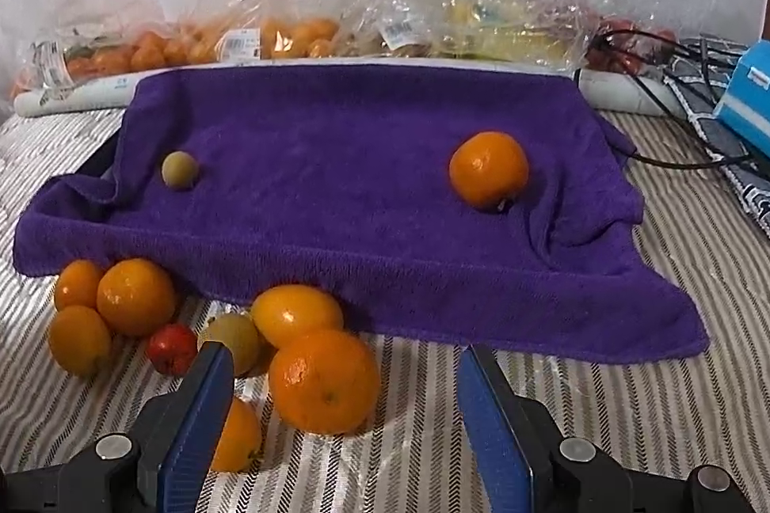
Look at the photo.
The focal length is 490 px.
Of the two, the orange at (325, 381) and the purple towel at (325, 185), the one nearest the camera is the orange.
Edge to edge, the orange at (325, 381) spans 4 cm.
